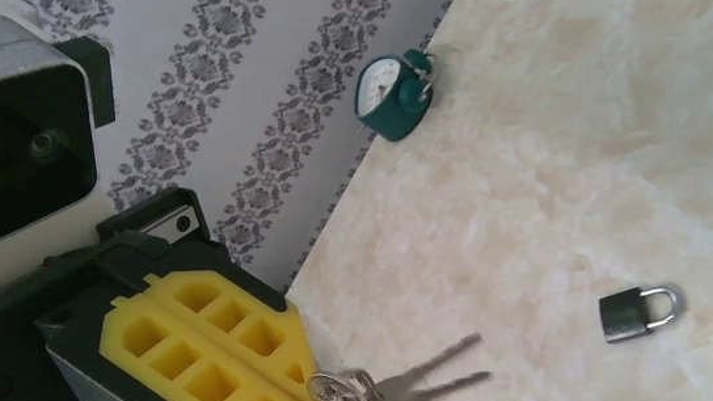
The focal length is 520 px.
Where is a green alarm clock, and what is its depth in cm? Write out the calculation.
Location: (395, 92)
Edge pixels: (386, 138), (400, 57)
Apparent span = sqrt((400 - 386)^2 + (138 - 57)^2) = 82 px
True span: about 9.1 cm
Distance = focal length * true span / apparent span = 520 * 9.1 / 82 = 57.7 cm
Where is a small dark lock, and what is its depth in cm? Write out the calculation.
Location: (625, 315)
Edge pixels: (602, 321), (679, 301)
Apparent span = sqrt((679 - 602)^2 + (321 - 301)^2) = 80 px
True span: about 4.9 cm
Distance = focal length * true span / apparent span = 520 * 4.9 / 80 = 31.9 cm
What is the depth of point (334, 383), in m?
0.131
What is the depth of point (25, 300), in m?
0.134
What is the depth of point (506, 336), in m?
0.418
